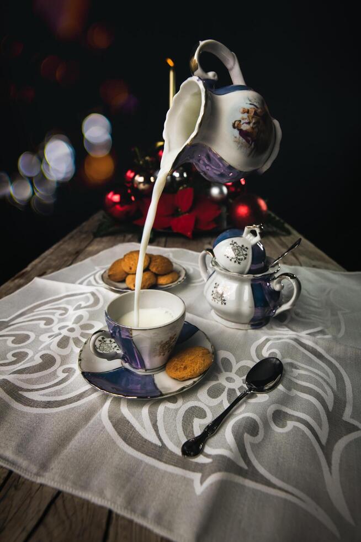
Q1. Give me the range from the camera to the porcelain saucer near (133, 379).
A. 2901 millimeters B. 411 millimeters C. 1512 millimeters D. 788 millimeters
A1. B

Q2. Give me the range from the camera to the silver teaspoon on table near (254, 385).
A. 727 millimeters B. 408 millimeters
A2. B

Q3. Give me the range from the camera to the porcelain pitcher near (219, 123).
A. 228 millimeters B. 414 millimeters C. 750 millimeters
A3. B

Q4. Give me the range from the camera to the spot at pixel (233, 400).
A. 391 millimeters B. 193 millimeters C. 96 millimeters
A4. A

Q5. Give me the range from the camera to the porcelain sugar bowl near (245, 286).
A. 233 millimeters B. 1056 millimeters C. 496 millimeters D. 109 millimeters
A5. C

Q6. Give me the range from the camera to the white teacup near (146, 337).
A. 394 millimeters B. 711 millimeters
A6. A

